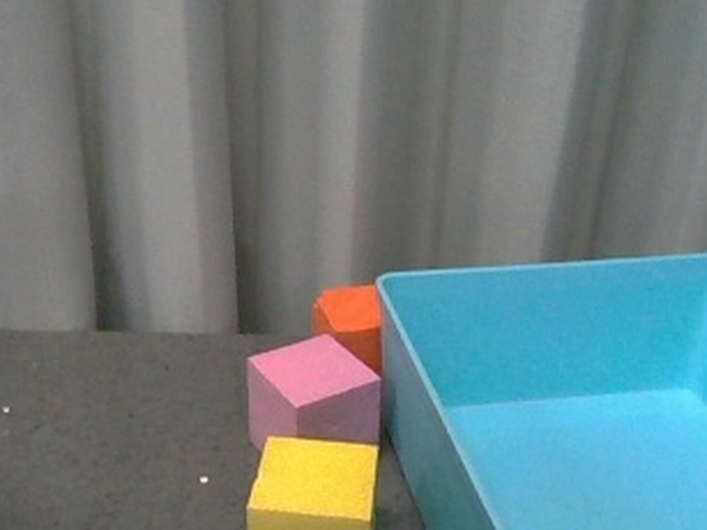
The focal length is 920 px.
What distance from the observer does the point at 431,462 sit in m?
0.47

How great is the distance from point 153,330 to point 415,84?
28.0cm

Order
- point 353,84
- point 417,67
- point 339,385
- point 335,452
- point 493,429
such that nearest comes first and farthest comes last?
1. point 335,452
2. point 339,385
3. point 493,429
4. point 353,84
5. point 417,67

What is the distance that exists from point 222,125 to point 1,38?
0.16 meters

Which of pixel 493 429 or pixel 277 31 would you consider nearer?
pixel 493 429

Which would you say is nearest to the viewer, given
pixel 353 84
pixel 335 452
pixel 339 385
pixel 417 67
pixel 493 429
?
pixel 335 452

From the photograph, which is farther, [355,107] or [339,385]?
[355,107]

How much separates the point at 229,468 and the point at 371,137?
0.863 ft

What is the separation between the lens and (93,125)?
2.223 ft

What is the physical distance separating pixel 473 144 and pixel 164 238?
0.24 m

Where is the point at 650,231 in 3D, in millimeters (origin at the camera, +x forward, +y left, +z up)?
(737, -229, 24)

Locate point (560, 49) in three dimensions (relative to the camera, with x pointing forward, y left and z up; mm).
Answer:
(640, -136, 142)

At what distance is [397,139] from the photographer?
70.4 centimetres

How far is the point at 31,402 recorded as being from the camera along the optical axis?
24.03 inches

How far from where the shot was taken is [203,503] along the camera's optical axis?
0.52 m

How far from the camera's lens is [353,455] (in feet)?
1.51

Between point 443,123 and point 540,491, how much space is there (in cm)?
30.9

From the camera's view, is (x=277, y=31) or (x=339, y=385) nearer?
(x=339, y=385)

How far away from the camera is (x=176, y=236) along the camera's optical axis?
2.251ft

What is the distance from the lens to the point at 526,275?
1.956 feet

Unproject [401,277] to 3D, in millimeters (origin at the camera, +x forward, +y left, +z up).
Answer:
(577, -29, -9)

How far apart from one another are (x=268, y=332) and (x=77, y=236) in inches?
6.93

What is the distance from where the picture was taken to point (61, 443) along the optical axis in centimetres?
56.8
